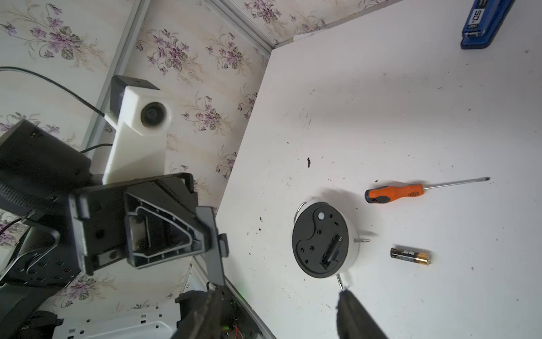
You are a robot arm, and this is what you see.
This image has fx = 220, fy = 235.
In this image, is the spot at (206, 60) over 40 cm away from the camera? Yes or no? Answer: Yes
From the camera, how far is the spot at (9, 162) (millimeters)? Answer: Depth: 180 mm.
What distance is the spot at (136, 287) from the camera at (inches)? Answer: Maybe 28.3 in.
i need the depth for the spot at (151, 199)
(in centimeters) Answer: Close to 17.5 cm.
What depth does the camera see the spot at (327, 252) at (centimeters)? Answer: About 36.4 cm from the camera.
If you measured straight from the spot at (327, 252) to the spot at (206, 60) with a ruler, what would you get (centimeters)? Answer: They're about 67.5 cm apart.
